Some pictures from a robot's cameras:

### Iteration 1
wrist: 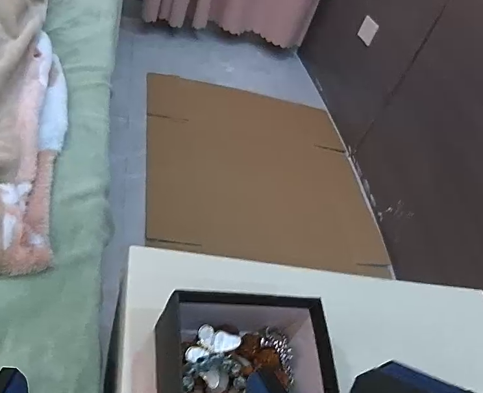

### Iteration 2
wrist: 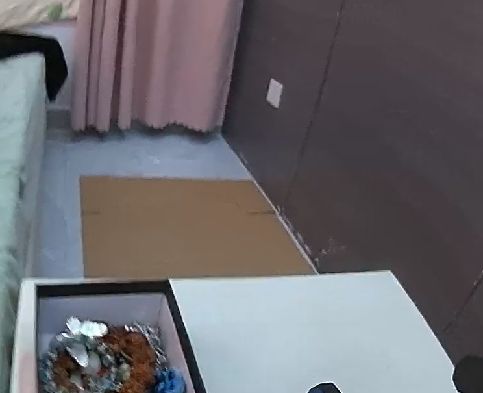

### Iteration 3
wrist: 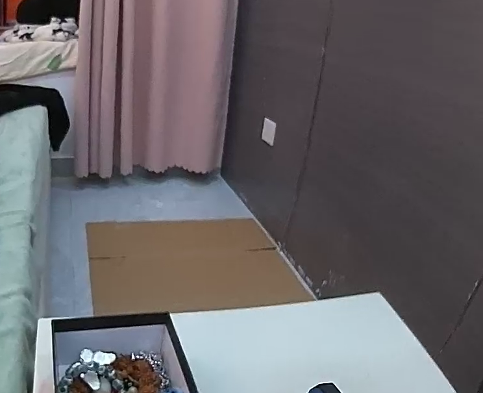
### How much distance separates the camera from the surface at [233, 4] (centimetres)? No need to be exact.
163

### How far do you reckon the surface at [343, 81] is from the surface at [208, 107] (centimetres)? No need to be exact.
76

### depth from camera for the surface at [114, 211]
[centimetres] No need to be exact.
152

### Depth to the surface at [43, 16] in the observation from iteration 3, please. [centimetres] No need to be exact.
154

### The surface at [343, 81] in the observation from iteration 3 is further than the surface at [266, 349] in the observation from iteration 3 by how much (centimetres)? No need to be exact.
73

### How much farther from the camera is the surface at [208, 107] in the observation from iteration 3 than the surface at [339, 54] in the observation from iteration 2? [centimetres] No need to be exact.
62

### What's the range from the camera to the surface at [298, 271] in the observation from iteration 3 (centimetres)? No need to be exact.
135

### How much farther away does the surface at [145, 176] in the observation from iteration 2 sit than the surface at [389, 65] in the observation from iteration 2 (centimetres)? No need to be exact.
51

